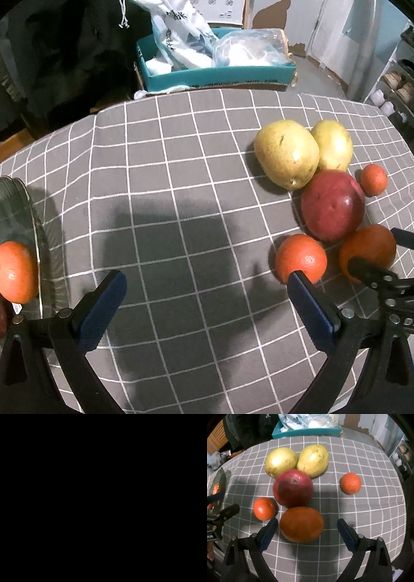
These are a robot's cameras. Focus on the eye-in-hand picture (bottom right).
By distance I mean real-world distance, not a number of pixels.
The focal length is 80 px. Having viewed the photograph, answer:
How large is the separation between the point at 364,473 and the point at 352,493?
0.301 ft

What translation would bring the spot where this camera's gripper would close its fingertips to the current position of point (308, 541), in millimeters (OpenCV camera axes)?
(1, 23, -30)

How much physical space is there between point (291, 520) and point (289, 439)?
0.758 ft

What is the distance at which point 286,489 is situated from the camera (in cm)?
10.9

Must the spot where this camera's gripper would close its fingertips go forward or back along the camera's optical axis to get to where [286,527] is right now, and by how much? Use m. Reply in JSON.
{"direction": "back", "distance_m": 0.034}

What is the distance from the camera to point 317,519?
3.97 inches

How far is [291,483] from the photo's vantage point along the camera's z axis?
0.112 m

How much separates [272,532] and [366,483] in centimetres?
22.5

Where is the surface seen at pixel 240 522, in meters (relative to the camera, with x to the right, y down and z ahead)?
(-0.173, 0.063, 0.147)

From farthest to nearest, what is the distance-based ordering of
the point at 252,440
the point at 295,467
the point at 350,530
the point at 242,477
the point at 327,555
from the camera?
the point at 252,440
the point at 242,477
the point at 295,467
the point at 327,555
the point at 350,530

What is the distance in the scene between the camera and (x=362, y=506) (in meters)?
0.147

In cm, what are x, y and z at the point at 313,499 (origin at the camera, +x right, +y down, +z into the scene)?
(1.4, 0.5, 16.5)

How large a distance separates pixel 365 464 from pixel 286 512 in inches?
9.58

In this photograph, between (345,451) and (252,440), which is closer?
(345,451)

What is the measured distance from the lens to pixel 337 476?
0.571 ft

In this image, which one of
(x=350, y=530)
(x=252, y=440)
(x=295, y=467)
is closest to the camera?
(x=350, y=530)

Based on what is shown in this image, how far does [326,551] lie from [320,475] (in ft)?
0.544

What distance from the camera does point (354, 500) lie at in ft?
0.508

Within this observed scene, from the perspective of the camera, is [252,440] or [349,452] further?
[252,440]

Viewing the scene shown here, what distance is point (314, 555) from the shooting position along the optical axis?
0.120 m

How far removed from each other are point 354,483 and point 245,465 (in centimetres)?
31.7

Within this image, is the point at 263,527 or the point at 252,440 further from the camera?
the point at 252,440

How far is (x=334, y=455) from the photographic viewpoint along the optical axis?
18.8cm

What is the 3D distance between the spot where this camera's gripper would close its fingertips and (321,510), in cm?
4.0

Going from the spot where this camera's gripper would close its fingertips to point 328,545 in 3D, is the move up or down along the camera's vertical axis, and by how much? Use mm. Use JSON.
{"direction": "down", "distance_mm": 54}

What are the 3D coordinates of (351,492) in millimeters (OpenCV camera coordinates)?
(88, -10, 140)

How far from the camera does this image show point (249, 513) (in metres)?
0.157
